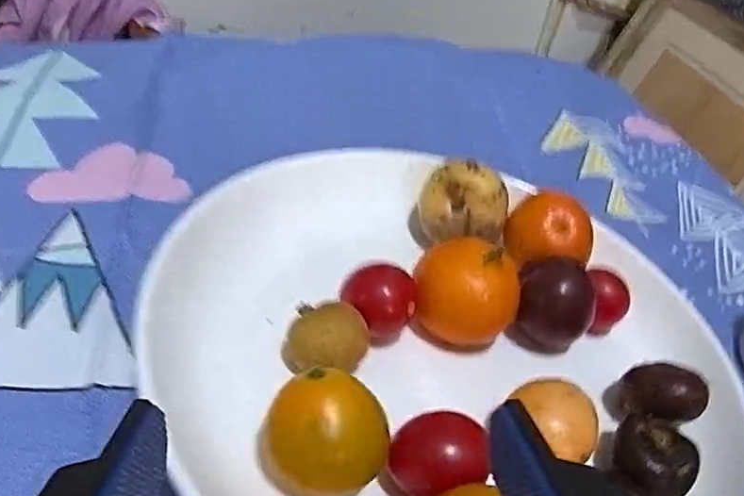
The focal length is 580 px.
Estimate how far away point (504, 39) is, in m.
1.351
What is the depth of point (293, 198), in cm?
26.7
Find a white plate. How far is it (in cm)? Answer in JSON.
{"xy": [274, 241], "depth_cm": 25.5}
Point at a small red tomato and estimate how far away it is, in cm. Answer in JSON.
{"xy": [379, 292], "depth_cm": 21.8}
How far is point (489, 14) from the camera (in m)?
1.300
